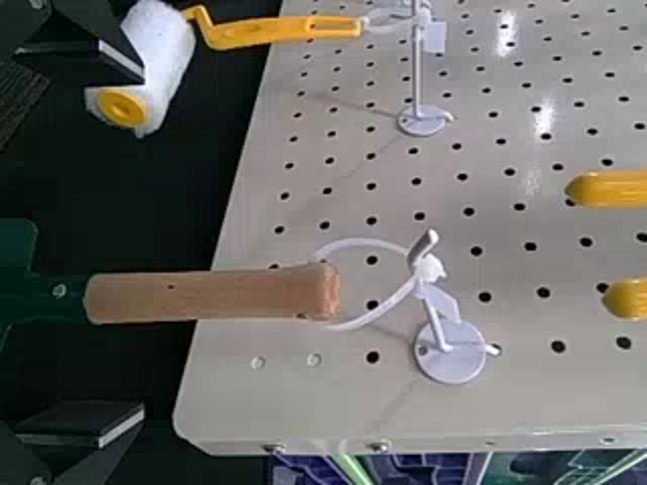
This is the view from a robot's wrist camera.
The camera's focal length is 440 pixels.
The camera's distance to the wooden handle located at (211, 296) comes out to 5.9 inches.
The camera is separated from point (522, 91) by 12.1 inches.
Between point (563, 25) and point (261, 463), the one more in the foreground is point (261, 463).
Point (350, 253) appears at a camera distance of 10.0 inches.
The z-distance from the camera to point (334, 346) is 8.6 inches.
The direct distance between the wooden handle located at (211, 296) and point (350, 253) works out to 4.6 inches.
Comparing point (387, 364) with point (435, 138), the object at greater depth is point (435, 138).
